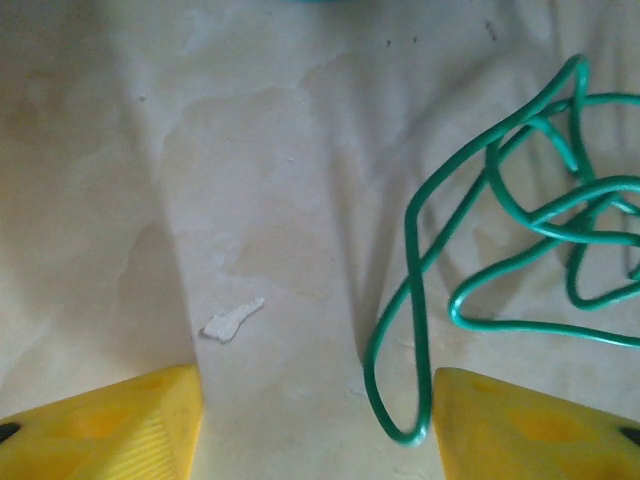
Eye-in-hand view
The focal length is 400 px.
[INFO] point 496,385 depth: 3.2 in
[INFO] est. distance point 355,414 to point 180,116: 3.5 in
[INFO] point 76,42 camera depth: 3.6 in
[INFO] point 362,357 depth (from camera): 4.1 in
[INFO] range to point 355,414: 4.1 in
